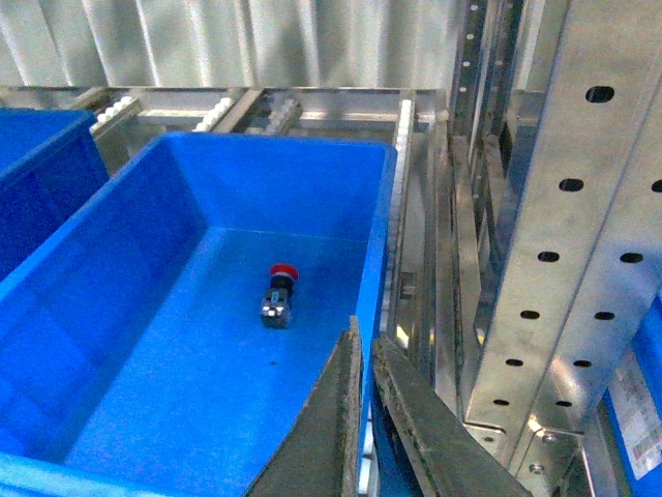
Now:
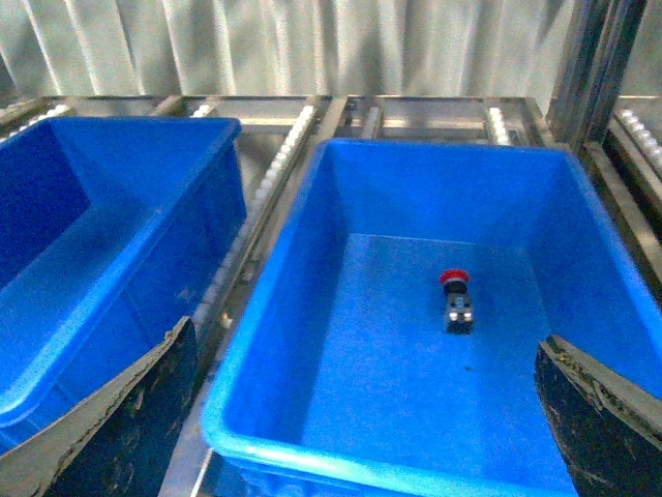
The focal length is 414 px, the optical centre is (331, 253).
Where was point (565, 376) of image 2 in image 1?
on the gripper
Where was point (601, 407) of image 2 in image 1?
on the gripper
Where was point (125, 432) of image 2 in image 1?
on the gripper
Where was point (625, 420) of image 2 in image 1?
on the gripper
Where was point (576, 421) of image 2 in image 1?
on the gripper
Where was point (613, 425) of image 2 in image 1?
on the gripper
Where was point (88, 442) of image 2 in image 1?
on the gripper
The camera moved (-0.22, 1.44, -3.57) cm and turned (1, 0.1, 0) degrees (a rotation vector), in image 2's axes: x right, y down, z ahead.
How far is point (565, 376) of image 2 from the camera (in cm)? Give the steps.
Match in image 1: it moves with the camera, so can't triangulate
Depth by eye ≈ 8.7 cm
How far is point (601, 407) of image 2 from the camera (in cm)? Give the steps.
Match in image 1: it moves with the camera, so can't triangulate
Depth by eye ≈ 7.7 cm
